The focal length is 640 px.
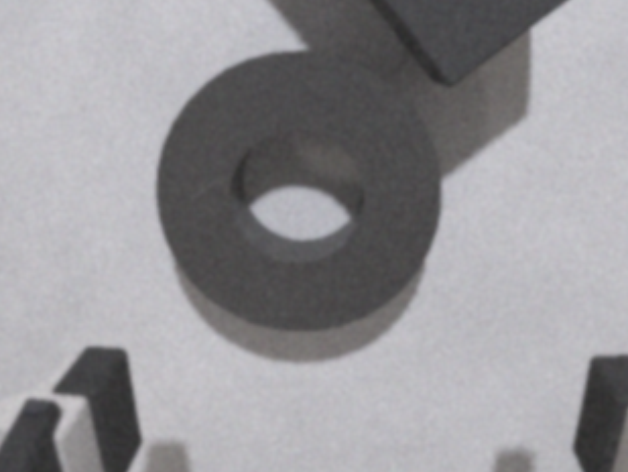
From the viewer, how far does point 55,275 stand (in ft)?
0.60

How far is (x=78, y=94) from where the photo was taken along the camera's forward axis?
0.17 metres

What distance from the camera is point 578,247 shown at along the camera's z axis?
170 mm

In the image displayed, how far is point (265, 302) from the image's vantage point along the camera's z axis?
16.0cm

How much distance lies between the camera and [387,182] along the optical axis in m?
0.15

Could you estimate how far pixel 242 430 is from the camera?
0.635 feet

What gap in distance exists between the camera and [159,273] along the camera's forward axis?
18.0 cm

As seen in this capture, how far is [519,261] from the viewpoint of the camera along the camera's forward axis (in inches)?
6.79

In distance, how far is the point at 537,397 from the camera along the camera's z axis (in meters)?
0.18
